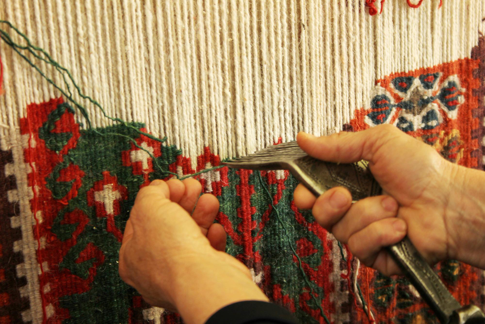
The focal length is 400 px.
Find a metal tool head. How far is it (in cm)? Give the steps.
Location: (269, 157)
Edges: (222, 163), (304, 151)
Size in pixels = sqrt((304 - 222)^2 + (163 - 151)^2) = 83 px
Physical size ≈ 5.0 cm
Depth = focal length * physical size / size in pixels = 400 * 5.0 / 83 = 24.1 cm
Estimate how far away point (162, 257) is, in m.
0.22
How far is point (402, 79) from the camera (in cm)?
33.3
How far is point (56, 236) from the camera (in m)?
0.27
